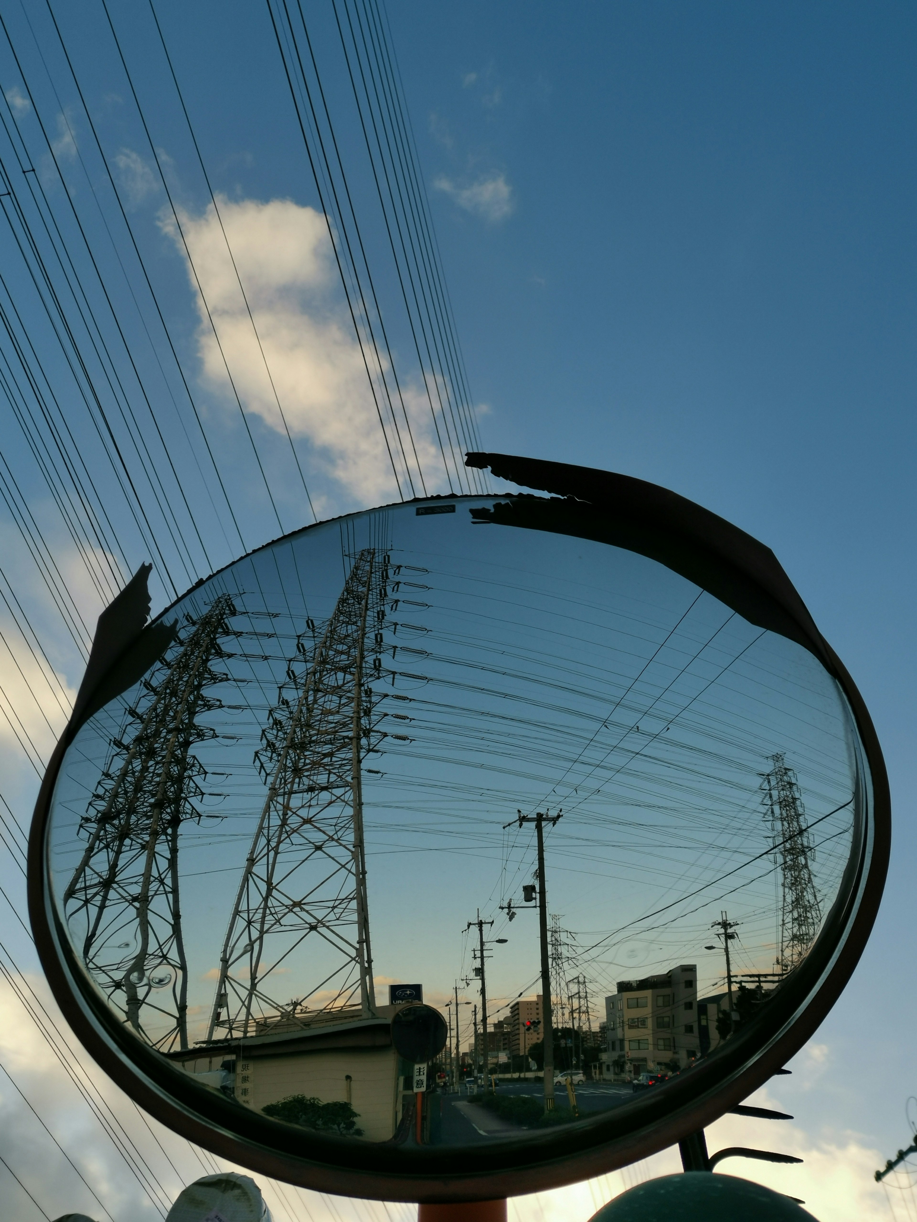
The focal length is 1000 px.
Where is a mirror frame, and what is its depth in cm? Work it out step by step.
Location: (536, 1150)
Endpoints: (169, 1126), (835, 655)
Apparent size = √((835 - 169)² + (1126 - 655)²) = 816 px
Actual size ≈ 82.0 cm
Depth = focal length × actual size / apparent size = 1000 × 82.0 / 816 = 100.5 cm
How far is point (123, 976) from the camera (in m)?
1.032
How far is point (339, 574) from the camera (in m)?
1.174
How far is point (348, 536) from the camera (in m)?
1.209
